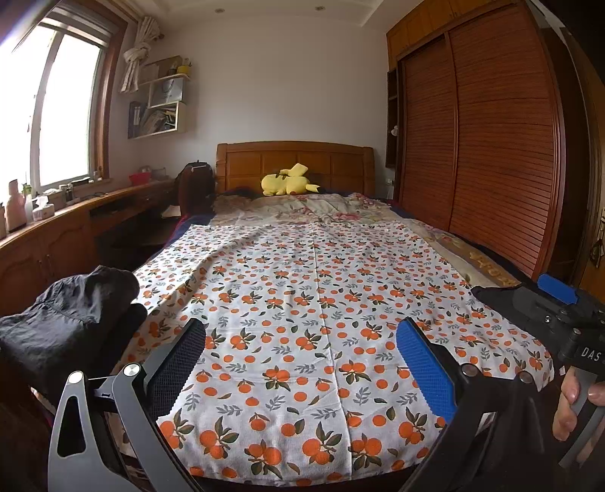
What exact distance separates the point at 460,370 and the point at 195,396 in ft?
1.214

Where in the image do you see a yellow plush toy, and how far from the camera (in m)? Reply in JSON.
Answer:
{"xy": [289, 181], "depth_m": 1.864}

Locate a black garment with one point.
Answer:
[64, 325]

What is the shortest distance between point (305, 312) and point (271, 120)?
1.978m

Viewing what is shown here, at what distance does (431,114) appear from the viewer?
1206 mm

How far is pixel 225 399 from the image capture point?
302 millimetres

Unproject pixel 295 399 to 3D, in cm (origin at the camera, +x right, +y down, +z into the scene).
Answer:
(-0.9, 22.8, 31.7)

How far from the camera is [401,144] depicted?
5.427ft

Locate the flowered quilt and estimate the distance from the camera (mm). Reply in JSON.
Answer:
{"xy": [321, 206], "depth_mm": 1690}

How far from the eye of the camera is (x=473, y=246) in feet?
2.907

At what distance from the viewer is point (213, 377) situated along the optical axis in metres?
0.346

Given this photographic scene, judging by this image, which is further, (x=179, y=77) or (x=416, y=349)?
(x=179, y=77)

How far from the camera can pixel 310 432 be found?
25.4 cm

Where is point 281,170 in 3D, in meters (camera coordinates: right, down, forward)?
(-0.175, -0.726, 1.925)

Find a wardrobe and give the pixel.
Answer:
[491, 144]

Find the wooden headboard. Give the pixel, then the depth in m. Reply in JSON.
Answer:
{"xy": [295, 159], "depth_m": 1.990}

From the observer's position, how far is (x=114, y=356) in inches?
12.15

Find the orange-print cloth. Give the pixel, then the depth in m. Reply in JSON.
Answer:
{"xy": [313, 302], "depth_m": 0.598}

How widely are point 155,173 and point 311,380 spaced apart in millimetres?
2380

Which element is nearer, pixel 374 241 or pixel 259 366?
pixel 259 366

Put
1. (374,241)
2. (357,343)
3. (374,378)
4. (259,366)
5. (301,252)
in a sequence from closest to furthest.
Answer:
1. (374,378)
2. (259,366)
3. (357,343)
4. (301,252)
5. (374,241)

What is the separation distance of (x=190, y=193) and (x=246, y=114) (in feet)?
3.599

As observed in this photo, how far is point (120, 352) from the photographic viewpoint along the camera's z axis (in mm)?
325
